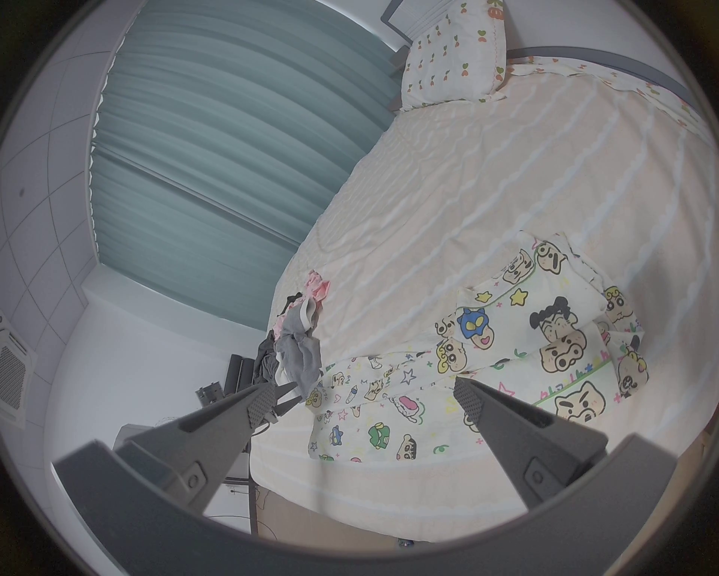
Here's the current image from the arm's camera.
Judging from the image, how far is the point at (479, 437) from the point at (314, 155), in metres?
1.615 metres

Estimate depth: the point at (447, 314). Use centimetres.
27.4 centimetres

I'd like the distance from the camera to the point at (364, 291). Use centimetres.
47.6 centimetres

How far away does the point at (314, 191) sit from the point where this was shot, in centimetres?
140.9 centimetres

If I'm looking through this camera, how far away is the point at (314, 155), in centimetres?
121.8 centimetres

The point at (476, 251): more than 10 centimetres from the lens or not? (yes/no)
yes

